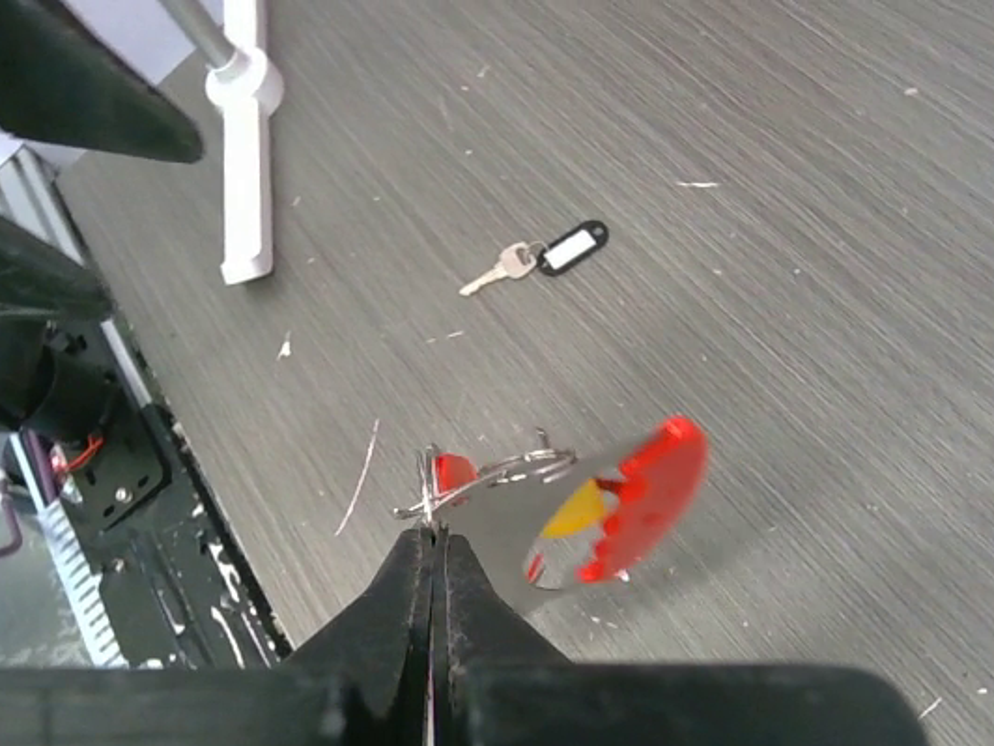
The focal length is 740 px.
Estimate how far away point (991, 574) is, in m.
0.341
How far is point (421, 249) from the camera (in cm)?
50.3
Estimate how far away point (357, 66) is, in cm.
56.9
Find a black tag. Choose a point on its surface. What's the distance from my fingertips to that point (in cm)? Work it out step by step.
Where the fingertips would meet: at (433, 545), depth ≈ 14.9 cm
Black tag: at (585, 242), depth ≈ 45.8 cm
Forward = object depth - fingertip depth = 45.8 - 14.9 = 30.9 cm
Right of the fingertips ≈ 9.1 cm
Down from the fingertips ≈ -15.2 cm
Total distance = sqrt(forward^2 + right^2 + down^2) = sqrt(30.9^2 + 9.1^2 + (-15.2)^2) = 35.6 cm
